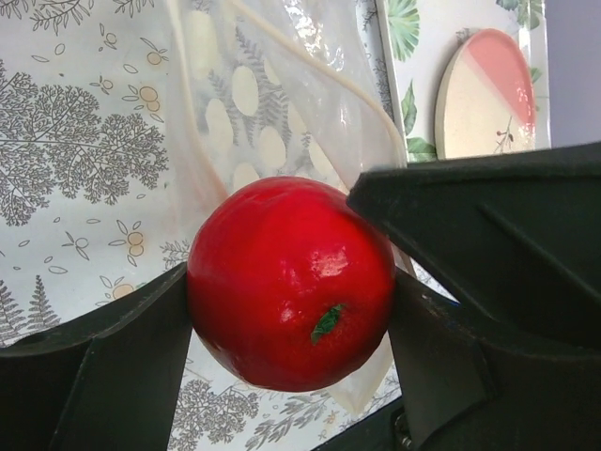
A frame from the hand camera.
- pixel 23,42 z-depth: 20.4 cm.
- 3D distance between pixel 569,334 and pixel 467,150: 36.2 cm.
- pixel 563,290 vs pixel 467,150 closest: Pixel 563,290.
- measured depth of pixel 419,149: 38.5 cm.
